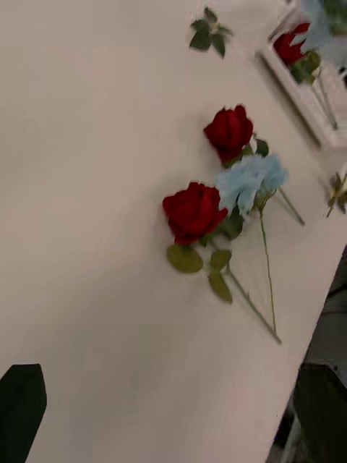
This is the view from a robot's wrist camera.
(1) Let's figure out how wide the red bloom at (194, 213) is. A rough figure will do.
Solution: Something like 81 mm.
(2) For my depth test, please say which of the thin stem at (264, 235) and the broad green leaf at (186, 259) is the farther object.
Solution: The thin stem, by depth.
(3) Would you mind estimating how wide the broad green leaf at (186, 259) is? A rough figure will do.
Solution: Best guess: 56 mm.
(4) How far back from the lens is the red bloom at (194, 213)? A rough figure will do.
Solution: About 375 mm.
